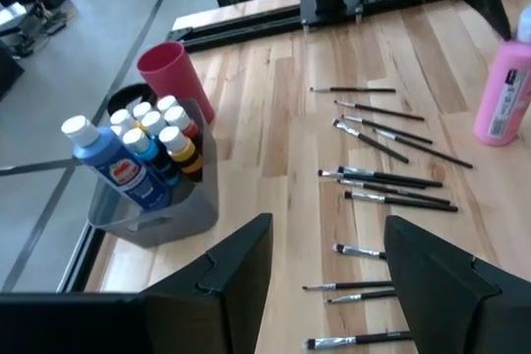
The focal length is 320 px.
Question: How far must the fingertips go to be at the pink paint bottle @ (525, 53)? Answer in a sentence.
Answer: The pink paint bottle @ (525, 53) lies roughly 32.6 cm from the fingertips.

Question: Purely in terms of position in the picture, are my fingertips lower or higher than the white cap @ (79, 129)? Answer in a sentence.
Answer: The fingertips are lower in the picture.

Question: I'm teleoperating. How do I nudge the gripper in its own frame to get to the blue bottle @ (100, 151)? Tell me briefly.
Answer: Move 23.5 cm left, 3.6 cm down and 24.6 cm forward.

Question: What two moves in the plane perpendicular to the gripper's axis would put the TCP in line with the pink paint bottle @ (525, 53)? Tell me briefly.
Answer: Move the gripper 21.1 cm right and 6.7 cm up.

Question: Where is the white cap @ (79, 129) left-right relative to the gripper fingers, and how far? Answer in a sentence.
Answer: The left/right gap between the gripper fingers and the white cap @ (79, 129) measures 24.9 cm left.

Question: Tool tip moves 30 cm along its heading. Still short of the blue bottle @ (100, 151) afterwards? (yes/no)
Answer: No

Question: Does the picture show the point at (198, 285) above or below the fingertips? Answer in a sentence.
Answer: The point at (198, 285) appears below the fingertips in the picture.

